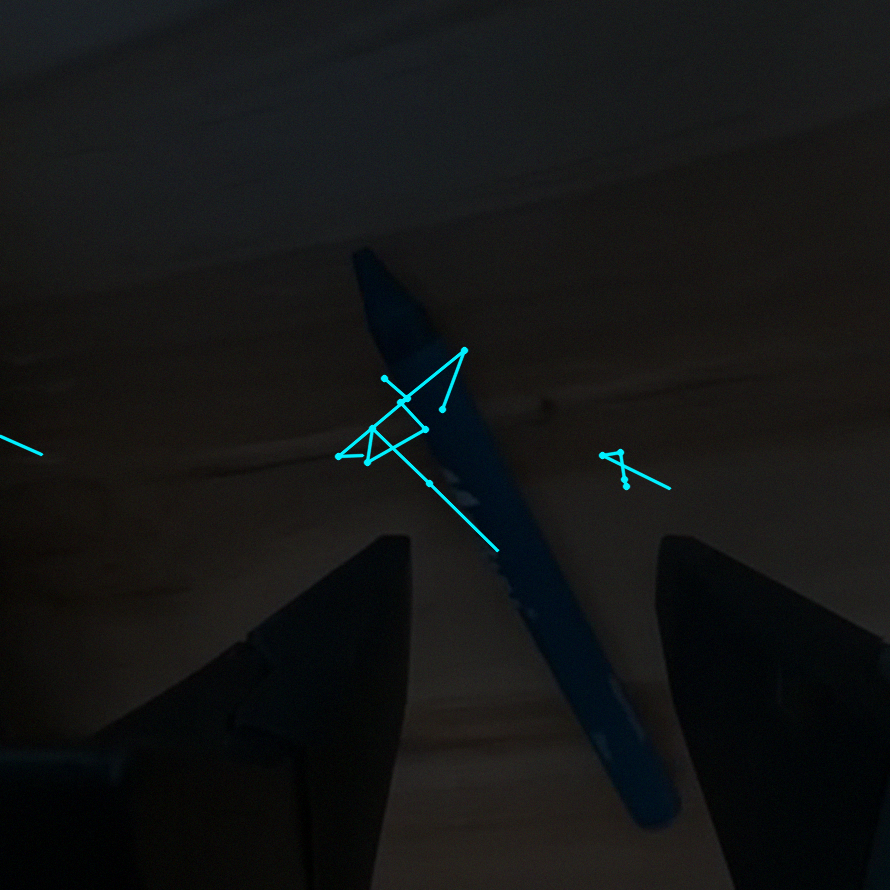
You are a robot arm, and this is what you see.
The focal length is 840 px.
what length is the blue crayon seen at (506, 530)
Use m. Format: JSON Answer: {"result_m": 0.09}
